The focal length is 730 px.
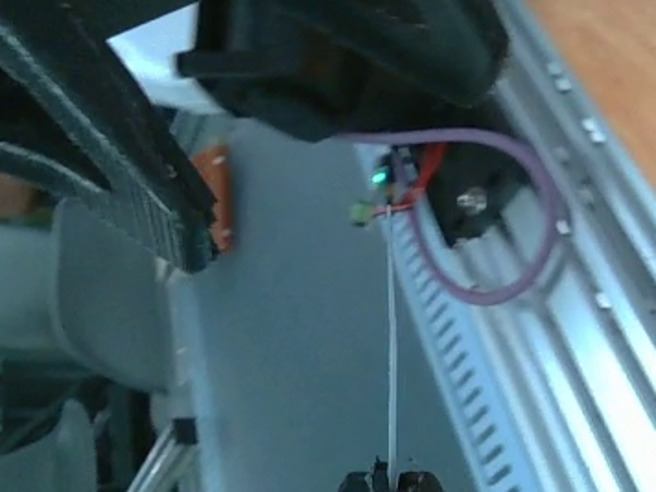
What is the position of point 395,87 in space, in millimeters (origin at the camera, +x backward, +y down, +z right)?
(-394, -86, 37)

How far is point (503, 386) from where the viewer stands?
360 mm

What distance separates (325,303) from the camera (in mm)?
544

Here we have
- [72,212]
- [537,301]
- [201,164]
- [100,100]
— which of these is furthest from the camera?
[72,212]

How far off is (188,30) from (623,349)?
250 millimetres

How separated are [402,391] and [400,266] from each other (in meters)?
0.078

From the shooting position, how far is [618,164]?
12.50 inches

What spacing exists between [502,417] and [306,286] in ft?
0.809

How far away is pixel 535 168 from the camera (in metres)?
0.348

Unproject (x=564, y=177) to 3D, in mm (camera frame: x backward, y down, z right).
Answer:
(-343, -33, 115)

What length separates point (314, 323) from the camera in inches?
22.02

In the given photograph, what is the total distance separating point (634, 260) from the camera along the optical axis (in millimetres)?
304

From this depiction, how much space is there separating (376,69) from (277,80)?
0.063 metres

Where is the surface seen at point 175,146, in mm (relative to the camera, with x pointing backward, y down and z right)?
(-98, -13, -20)

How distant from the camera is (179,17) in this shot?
358mm

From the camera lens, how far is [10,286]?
2.604m

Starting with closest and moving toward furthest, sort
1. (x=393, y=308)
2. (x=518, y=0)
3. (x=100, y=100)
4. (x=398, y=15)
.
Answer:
(x=100, y=100), (x=398, y=15), (x=518, y=0), (x=393, y=308)

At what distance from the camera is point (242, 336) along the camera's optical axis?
0.683 m

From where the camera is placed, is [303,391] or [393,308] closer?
[393,308]

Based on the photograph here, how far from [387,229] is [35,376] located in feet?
8.503

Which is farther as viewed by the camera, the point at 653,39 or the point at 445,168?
the point at 445,168

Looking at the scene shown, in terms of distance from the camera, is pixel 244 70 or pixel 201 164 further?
pixel 201 164

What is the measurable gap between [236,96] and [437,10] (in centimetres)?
25.2
